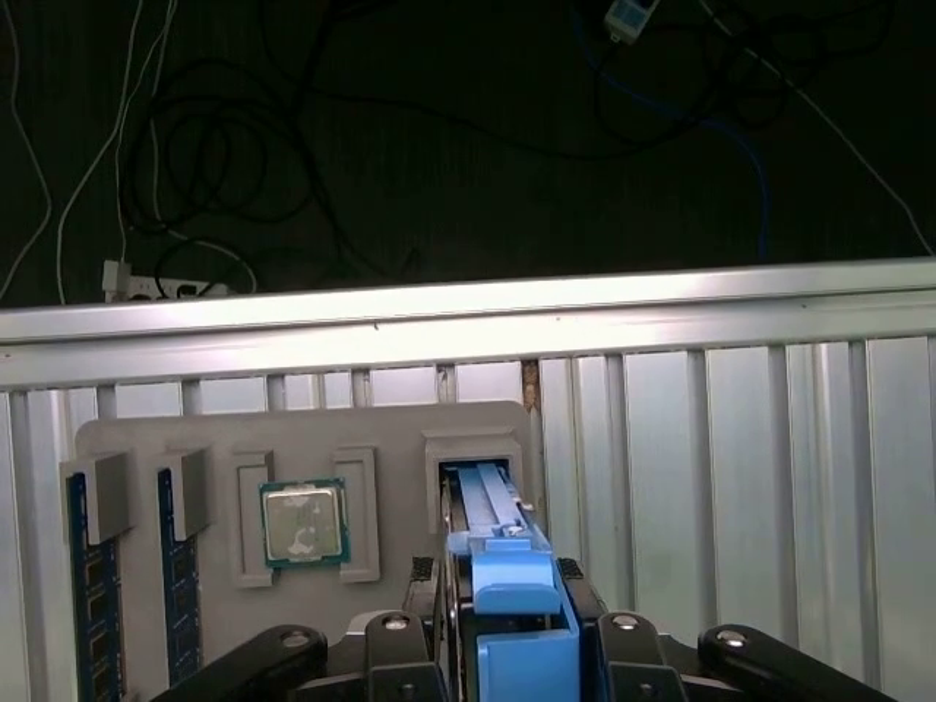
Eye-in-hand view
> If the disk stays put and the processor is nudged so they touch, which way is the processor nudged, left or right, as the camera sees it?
right
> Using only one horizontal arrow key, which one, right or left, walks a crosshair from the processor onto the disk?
right
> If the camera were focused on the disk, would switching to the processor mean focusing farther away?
yes
